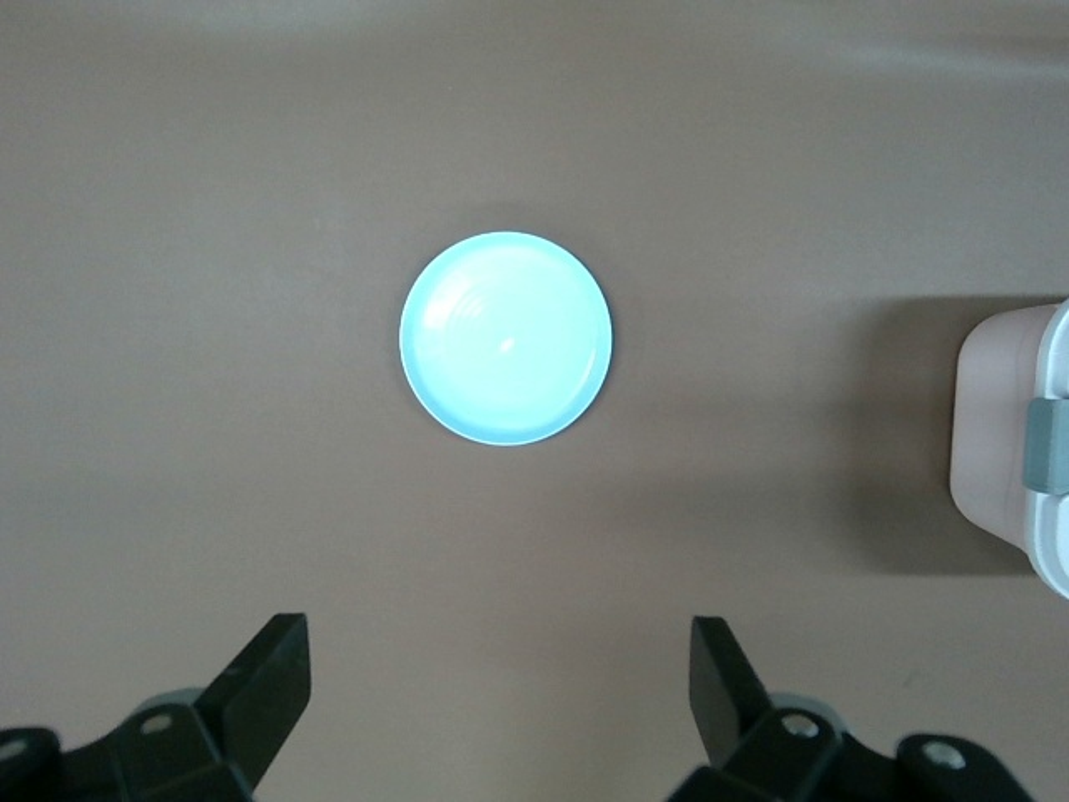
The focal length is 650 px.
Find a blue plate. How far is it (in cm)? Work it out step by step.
Location: (506, 340)
Edges: (400, 339), (612, 339)
Apparent span = 612 - 400 = 212 px
Physical span ~ 18.7 cm
Depth = focal length * physical span / apparent span = 650 * 18.7 / 212 = 57.3 cm
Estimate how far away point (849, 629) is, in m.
0.609
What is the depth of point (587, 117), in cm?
56.4
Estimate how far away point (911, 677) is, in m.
0.613
